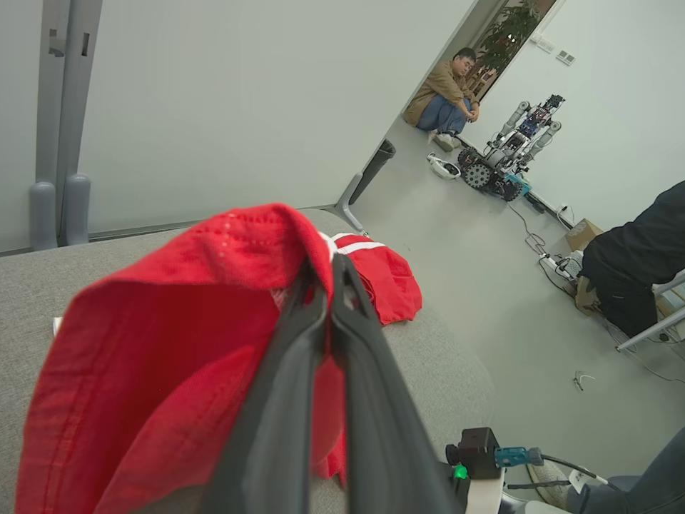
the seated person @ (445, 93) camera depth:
3.18 m
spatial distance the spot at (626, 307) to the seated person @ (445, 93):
2.21 m
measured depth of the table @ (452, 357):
0.60 m
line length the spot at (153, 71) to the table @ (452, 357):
0.70 m
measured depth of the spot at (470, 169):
2.94 m
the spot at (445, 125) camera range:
3.32 m
